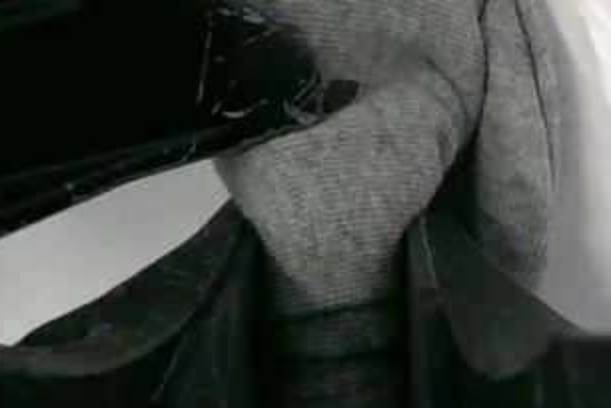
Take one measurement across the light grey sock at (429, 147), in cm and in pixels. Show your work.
True size ≈ 5.5 cm
Endpoints: (224, 158), (559, 141)
Size in the image = sqrt((559 - 224)^2 + (158 - 141)^2) = 335 px
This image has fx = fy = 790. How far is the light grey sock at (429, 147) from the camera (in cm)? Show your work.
Depth = focal length * true size / size in the image = 790 * 5.5 / 335 = 13.0 cm
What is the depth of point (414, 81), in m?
0.120
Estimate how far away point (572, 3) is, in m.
0.139
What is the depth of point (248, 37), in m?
0.103
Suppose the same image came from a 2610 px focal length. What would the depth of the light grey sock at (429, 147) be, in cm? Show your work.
Depth = focal length * true size / size in the image = 2610 * 5.5 / 335 = 42.9 cm
